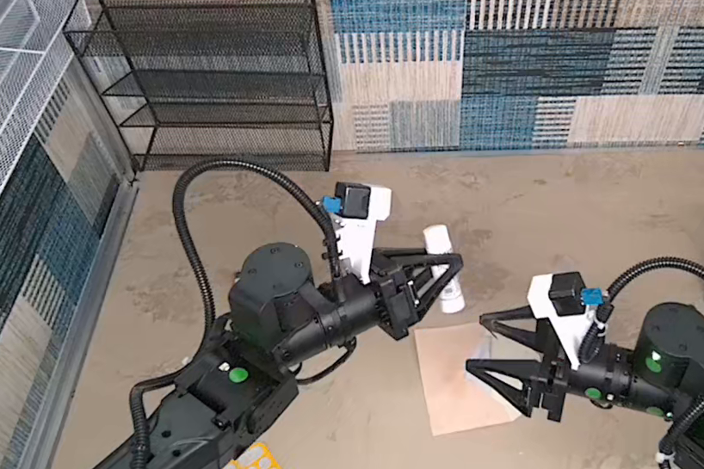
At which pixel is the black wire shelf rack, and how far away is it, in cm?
(198, 68), 111.7 cm
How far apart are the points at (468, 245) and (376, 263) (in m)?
0.50
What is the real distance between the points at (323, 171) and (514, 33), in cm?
38.9
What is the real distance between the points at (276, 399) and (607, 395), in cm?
30.9
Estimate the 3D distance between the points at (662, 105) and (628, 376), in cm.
72.1
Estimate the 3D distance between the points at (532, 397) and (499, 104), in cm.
68.2
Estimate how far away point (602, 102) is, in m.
1.19
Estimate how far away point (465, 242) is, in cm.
110.3
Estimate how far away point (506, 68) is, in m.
1.13
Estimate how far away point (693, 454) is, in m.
0.57
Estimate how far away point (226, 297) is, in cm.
52.0
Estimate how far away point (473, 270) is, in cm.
106.8
